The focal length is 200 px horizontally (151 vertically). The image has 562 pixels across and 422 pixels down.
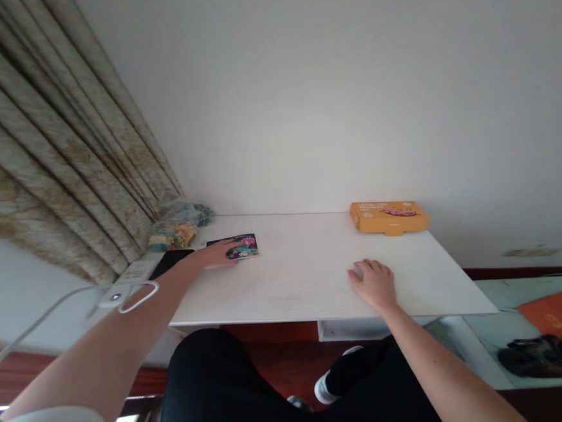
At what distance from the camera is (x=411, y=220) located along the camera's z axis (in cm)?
61.9

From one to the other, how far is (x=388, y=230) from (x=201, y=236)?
24.75 inches

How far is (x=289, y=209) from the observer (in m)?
1.217

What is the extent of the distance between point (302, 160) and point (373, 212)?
71.6 cm

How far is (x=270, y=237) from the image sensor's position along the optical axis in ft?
2.333

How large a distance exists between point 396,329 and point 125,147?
2.570 ft

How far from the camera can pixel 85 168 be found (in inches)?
16.99

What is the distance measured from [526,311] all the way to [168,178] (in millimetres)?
1297

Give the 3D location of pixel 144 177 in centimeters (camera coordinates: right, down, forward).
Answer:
(-37.4, -12.2, 60.3)

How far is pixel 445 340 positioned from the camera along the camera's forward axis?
614 millimetres

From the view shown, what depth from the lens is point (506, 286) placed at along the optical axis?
2.227ft

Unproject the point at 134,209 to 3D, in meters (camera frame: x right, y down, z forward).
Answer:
(-0.391, -0.002, 0.586)

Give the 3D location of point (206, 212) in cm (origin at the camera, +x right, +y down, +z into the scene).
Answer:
(-26.4, 0.7, 75.5)

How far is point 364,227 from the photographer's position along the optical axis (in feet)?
2.044

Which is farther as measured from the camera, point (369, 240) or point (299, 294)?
point (369, 240)

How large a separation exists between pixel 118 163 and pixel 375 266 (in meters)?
0.729

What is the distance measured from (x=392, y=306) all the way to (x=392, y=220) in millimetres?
359

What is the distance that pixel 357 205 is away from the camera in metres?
0.694

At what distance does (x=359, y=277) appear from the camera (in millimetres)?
465
